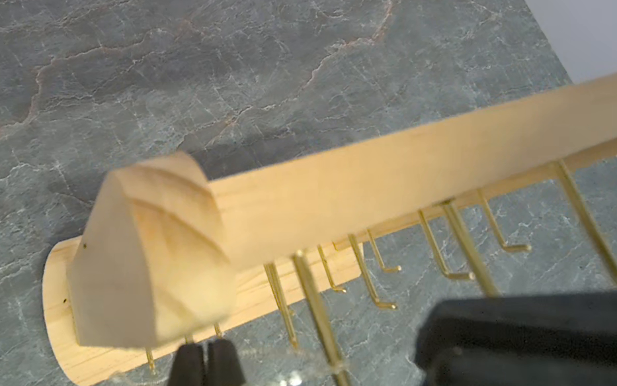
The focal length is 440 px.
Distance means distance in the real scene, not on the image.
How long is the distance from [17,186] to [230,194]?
29.0cm

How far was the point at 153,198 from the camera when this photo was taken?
6.1cm

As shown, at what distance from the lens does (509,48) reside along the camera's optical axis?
60.6 cm

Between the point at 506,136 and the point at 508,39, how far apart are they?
0.558m

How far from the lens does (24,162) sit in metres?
0.295

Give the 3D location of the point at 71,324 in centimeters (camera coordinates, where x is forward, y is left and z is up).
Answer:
(28.2, 15.6, -8.2)

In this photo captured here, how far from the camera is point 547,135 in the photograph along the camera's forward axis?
124mm

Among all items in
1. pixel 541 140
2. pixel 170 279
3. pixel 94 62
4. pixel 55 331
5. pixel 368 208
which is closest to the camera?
pixel 170 279

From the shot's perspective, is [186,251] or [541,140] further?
[541,140]

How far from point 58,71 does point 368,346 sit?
32.6 cm

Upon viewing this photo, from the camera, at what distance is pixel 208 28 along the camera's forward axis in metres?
0.402

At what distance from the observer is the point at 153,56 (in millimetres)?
367

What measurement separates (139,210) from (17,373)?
0.942 ft

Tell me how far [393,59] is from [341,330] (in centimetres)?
27.0

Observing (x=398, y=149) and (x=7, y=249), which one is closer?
(x=398, y=149)

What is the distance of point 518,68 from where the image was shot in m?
0.602

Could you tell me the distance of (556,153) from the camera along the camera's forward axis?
0.126 m

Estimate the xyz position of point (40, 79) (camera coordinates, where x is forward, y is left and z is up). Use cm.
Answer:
(31.3, 21.4, 8.3)

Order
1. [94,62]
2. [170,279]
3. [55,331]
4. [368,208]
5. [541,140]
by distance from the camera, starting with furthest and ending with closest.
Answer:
[94,62], [55,331], [541,140], [368,208], [170,279]

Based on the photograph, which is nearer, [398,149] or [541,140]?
[398,149]

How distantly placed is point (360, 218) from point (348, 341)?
1.042ft

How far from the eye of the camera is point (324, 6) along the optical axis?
48.0 cm

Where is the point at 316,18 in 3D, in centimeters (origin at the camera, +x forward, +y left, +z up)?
(47.0, -0.8, 17.3)
